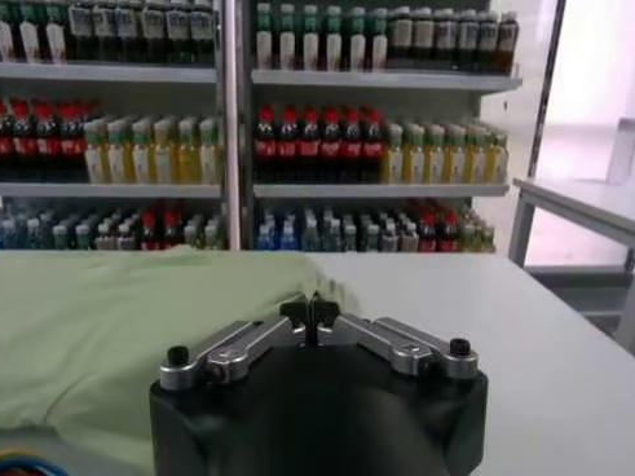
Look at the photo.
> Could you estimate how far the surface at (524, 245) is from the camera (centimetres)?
134 cm.
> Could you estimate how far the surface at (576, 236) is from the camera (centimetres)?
223 cm.
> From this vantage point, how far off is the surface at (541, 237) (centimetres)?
222 cm.
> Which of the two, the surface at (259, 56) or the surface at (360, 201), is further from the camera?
The surface at (360, 201).
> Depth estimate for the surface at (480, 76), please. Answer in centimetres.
137 cm.
